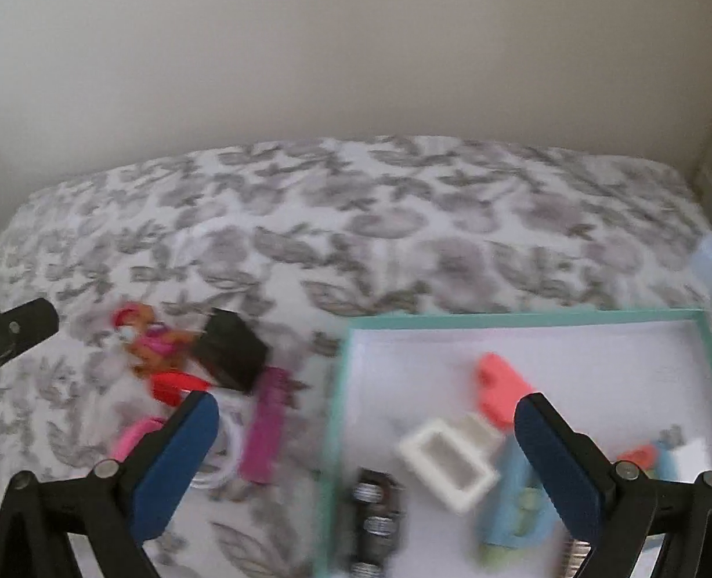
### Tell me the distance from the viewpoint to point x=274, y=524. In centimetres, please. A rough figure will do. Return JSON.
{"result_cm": 18}

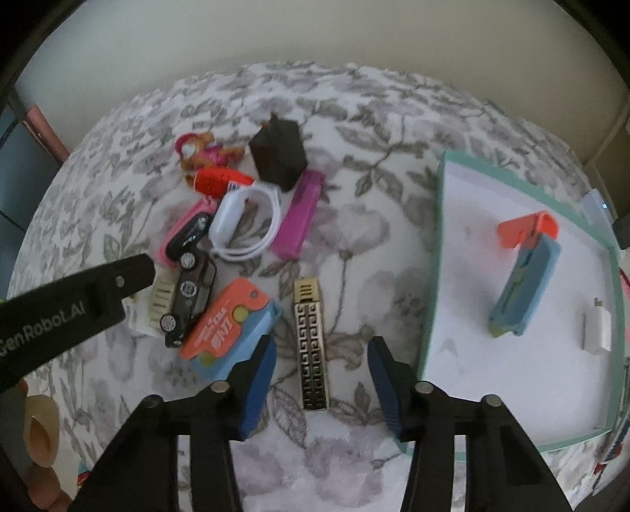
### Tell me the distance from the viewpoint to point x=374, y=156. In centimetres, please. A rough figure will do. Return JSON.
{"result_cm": 20}

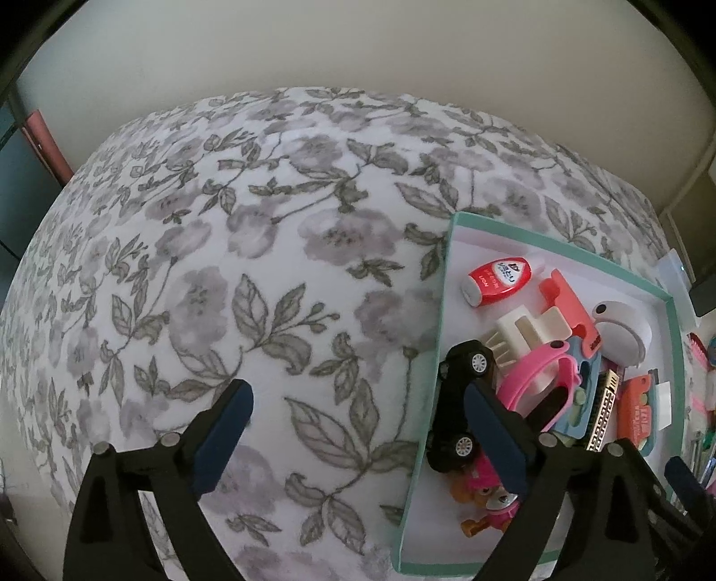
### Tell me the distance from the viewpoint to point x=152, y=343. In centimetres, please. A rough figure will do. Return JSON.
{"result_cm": 17}

